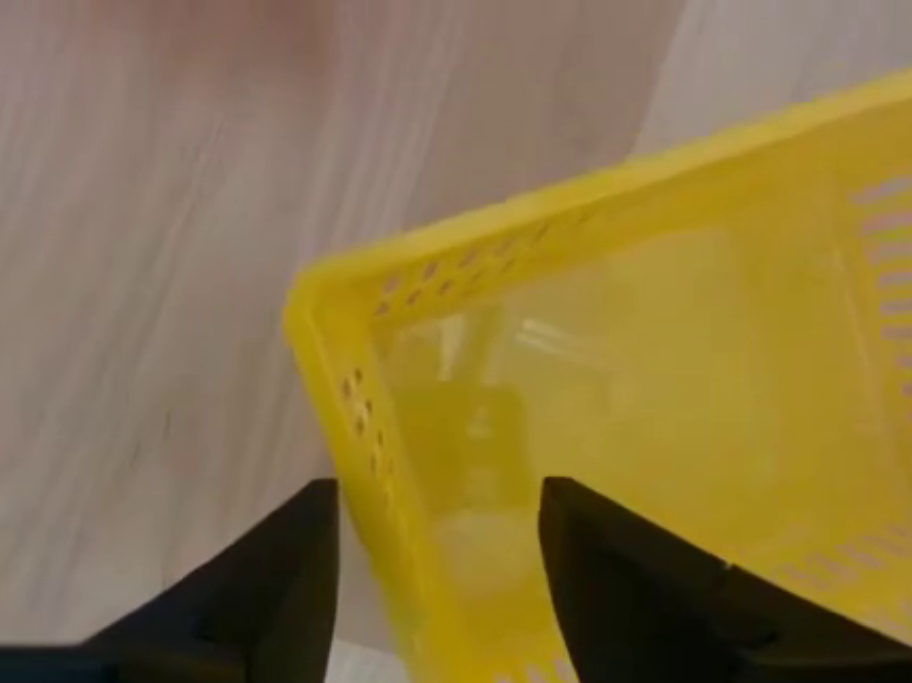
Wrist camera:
Measured at the fingertips, my distance to the yellow basket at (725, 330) is 4 inches.
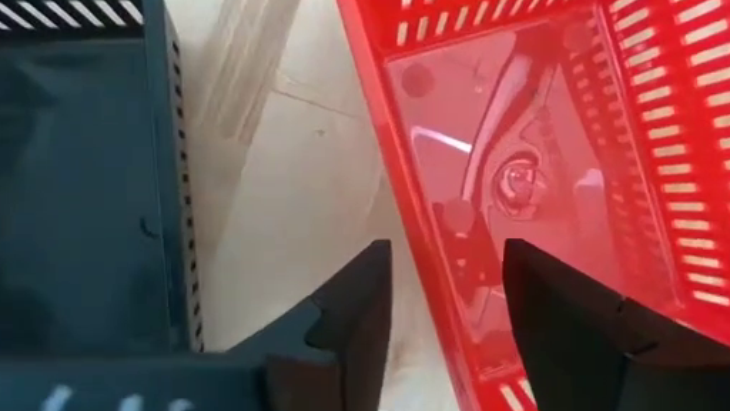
Measured at the fingertips, my distance to the black basket at (69, 240) is 5 inches.
